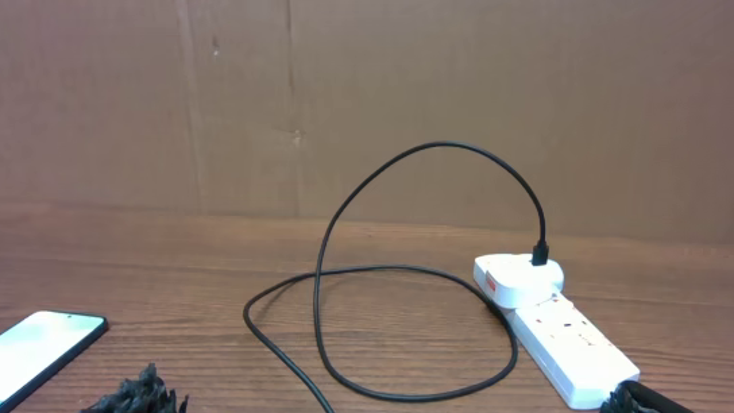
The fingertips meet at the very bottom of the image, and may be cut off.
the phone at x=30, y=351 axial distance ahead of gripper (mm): 211
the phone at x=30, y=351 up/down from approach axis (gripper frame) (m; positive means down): 0.158
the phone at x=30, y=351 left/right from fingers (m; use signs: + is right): -0.303
